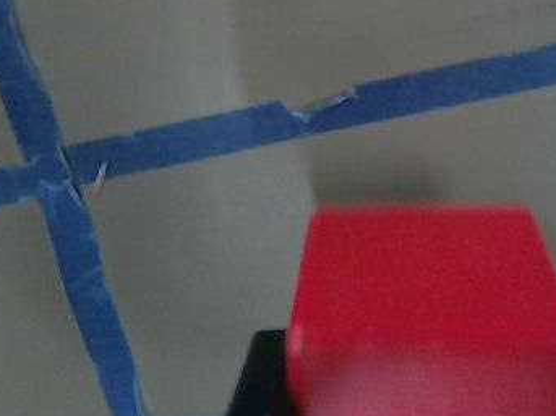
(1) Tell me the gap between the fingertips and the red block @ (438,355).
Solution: approximately 0.033 meters
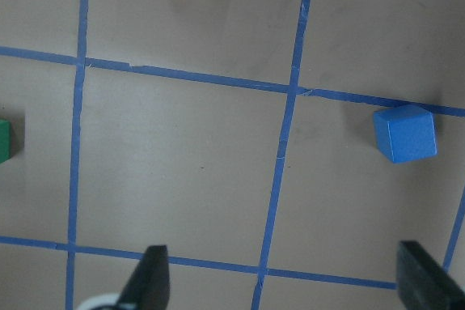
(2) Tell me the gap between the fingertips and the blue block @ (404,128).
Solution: approximately 0.286 meters
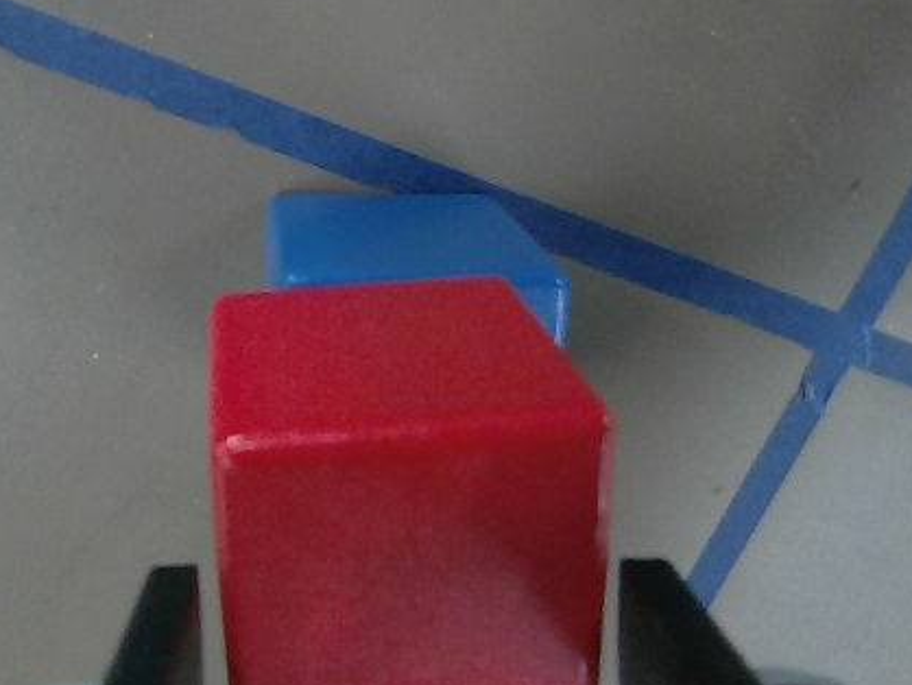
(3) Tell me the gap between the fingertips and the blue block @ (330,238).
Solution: approximately 0.065 meters
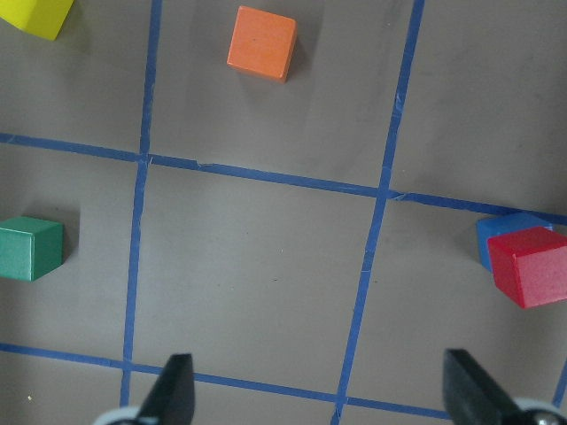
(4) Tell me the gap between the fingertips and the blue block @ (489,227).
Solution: approximately 0.299 meters
